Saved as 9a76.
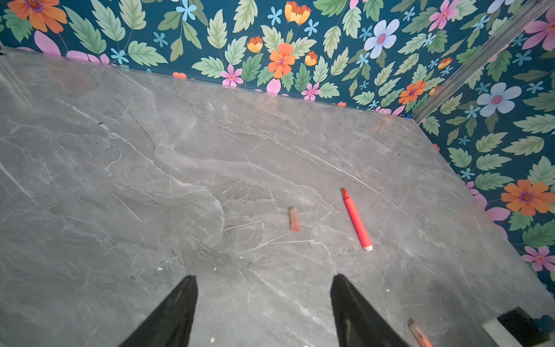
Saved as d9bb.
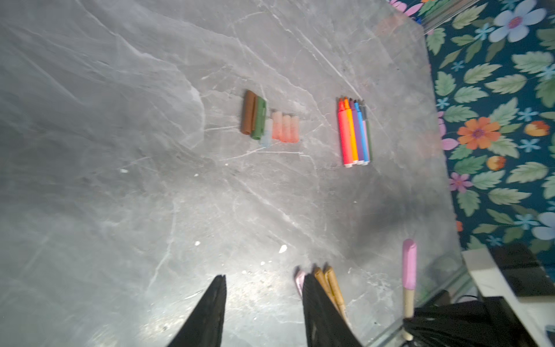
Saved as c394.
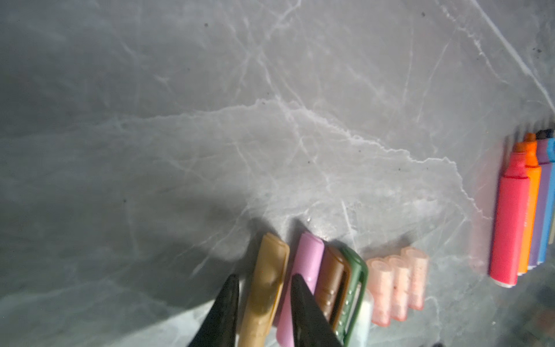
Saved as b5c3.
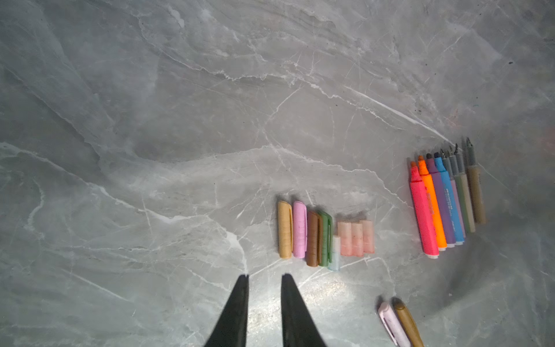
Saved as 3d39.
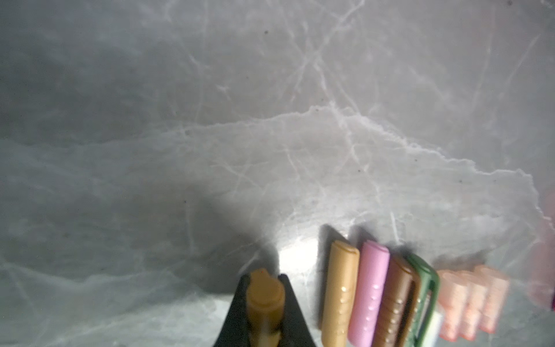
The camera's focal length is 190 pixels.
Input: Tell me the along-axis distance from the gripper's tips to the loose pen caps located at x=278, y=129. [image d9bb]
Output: 22.0 cm
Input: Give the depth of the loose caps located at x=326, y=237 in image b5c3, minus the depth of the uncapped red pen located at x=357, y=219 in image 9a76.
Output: -15.4 cm
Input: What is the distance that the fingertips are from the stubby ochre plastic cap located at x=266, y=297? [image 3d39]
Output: 2.9 cm
